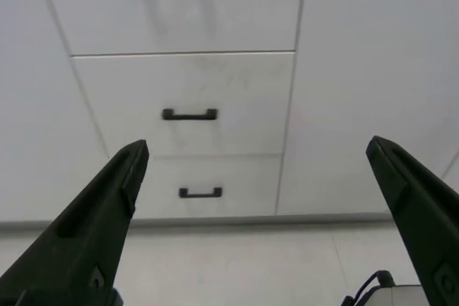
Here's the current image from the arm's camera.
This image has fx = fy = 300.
(1) Guess the length of the drawer at pixel (236, 84). Report lengths in cm. Digits only.
Solution: 37.5
(2) Compute the depth of the drawer at pixel (236, 84) in camera coordinates. Report lengths in cm. Digits only.
Solution: 53.6
